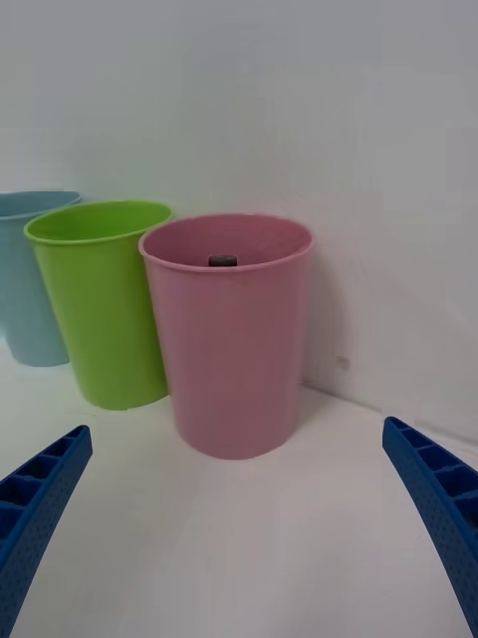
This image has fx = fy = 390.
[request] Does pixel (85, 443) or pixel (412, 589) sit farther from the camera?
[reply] Pixel (412, 589).
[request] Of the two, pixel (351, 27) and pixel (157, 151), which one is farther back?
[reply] Pixel (157, 151).
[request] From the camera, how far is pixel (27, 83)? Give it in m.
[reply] 0.556m.
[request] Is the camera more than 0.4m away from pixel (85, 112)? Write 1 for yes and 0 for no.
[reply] 1
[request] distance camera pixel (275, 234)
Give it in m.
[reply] 0.426m.
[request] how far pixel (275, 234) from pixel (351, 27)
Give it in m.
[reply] 0.192m.
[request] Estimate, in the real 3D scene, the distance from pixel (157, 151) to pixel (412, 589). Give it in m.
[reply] 0.518m.
